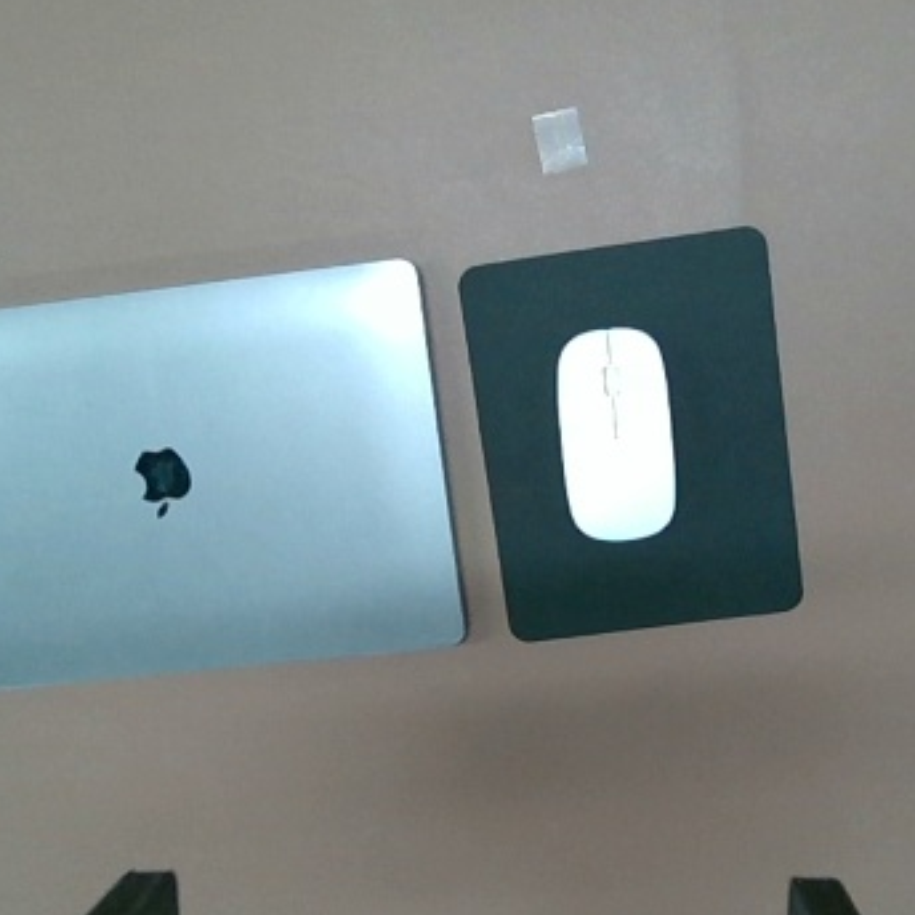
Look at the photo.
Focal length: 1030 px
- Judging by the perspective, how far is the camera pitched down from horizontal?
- 79 degrees
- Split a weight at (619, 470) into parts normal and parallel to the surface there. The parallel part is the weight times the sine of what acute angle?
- 0 degrees
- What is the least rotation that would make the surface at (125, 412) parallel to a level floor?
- 1 degree
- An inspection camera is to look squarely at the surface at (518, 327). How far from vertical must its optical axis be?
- 1 degree
